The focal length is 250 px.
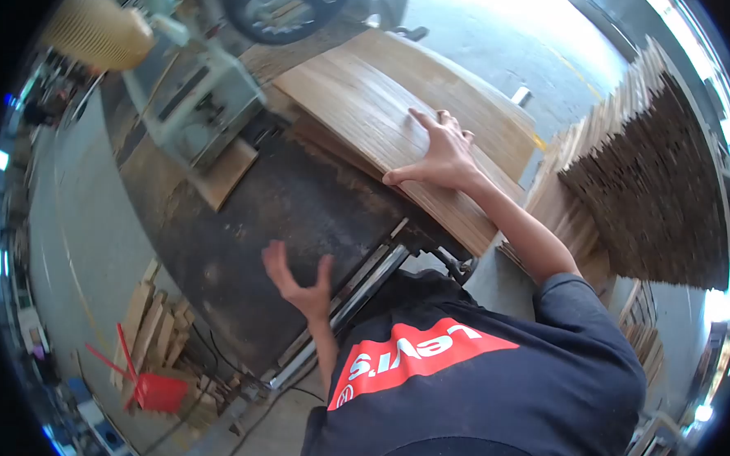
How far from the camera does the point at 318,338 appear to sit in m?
0.451

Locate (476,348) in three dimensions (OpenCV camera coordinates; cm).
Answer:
(11.3, 12.4, 21.8)

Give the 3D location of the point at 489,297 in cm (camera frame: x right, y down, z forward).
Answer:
(75.5, 42.2, 136.2)

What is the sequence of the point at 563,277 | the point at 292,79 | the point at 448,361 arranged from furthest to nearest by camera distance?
the point at 292,79, the point at 563,277, the point at 448,361

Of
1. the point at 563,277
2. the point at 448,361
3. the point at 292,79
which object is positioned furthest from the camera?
the point at 292,79

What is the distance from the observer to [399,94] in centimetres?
42.7

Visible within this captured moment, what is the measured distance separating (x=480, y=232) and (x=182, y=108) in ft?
1.971

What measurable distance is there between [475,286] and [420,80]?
1203 millimetres

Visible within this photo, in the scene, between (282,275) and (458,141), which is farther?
(282,275)

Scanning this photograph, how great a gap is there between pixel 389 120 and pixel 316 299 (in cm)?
34.5

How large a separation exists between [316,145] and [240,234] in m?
0.285

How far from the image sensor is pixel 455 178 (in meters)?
0.319

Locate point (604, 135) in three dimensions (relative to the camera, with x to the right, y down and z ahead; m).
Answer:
(1.050, -0.418, 0.664)

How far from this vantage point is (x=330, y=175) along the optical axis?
578 mm

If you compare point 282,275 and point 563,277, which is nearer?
point 563,277

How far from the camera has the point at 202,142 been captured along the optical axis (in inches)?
18.40

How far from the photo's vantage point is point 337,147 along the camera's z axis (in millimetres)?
576

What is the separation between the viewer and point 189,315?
0.991m

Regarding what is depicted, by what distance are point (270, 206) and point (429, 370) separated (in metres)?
0.500

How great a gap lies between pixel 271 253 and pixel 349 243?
0.179 metres

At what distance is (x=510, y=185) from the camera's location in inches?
15.38

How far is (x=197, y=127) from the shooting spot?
42.1cm
